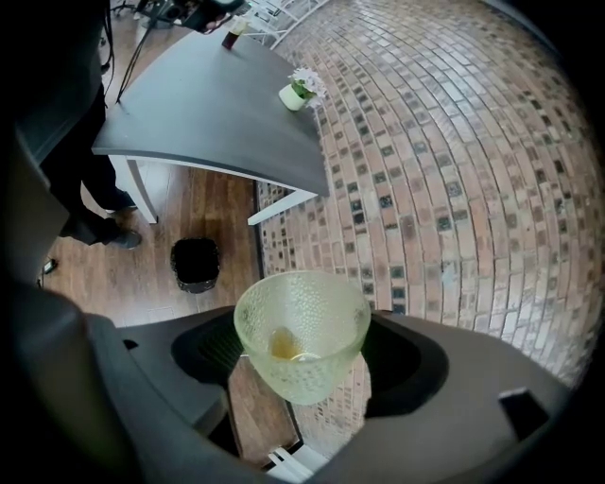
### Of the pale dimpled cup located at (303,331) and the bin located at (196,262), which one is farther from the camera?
bin

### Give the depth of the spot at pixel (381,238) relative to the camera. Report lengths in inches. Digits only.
19.5

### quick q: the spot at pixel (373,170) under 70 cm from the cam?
yes

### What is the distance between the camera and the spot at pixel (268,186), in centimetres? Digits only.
104.6

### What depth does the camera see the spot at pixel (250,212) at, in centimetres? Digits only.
117.3

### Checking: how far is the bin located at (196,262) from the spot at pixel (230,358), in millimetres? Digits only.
996

